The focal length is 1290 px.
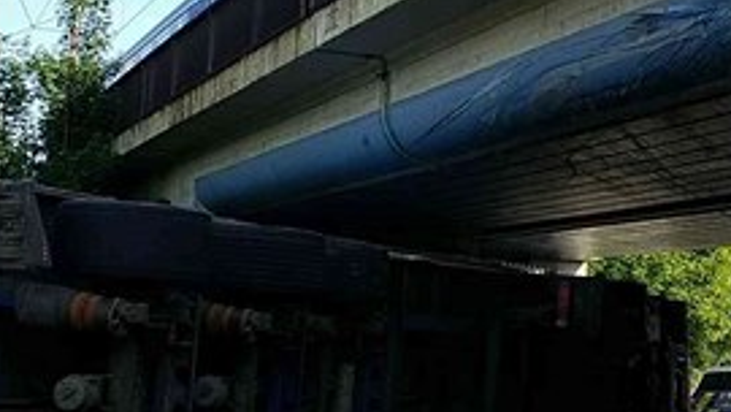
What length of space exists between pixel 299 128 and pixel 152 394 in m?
7.10

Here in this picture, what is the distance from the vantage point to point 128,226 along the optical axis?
800 cm

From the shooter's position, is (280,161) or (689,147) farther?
(280,161)

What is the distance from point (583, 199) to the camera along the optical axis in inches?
660

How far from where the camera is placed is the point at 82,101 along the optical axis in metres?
22.0

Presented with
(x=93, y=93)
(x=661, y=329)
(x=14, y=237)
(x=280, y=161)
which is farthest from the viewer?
(x=93, y=93)

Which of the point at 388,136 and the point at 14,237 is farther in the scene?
the point at 388,136

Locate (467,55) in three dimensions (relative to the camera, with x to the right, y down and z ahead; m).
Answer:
(0.92, -1.36, 11.62)

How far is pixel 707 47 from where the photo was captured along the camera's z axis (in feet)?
28.4

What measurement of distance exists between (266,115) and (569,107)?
21.2 feet

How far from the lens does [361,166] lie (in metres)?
14.0

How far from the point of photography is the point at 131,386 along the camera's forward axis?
8.11 m

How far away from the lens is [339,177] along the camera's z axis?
14.6 metres

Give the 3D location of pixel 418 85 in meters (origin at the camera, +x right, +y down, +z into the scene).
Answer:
(0.51, -1.16, 12.43)

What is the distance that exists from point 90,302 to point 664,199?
10519 mm

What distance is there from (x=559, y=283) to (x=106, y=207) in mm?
7449

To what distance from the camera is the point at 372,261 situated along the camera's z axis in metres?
10.5

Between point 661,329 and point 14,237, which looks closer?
point 14,237

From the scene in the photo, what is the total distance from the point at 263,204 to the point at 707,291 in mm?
26593

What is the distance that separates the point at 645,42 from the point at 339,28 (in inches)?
153

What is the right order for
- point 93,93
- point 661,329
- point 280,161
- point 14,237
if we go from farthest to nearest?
1. point 93,93
2. point 661,329
3. point 280,161
4. point 14,237

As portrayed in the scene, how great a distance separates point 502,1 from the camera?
11011 mm

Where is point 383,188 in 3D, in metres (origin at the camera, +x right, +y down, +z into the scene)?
(0.21, -0.21, 15.43)
